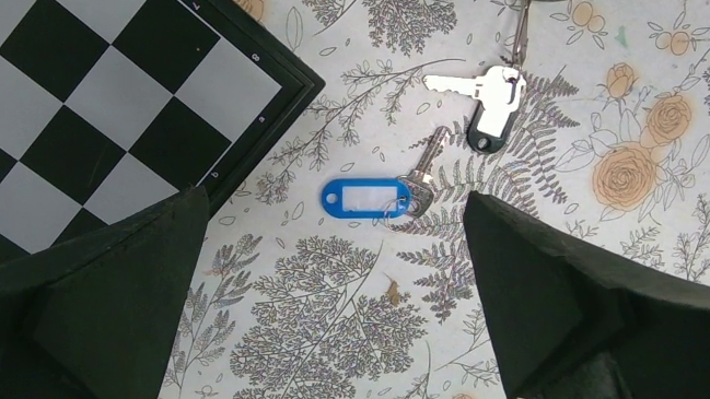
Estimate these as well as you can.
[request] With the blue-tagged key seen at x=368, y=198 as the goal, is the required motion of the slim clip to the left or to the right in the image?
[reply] left
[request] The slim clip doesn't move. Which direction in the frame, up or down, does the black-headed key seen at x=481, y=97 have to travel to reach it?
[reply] up
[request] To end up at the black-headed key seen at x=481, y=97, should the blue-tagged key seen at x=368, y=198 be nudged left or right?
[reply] right
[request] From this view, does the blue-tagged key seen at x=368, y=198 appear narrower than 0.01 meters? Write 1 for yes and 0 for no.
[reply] 0
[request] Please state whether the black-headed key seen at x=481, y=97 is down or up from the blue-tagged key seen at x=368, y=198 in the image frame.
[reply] up
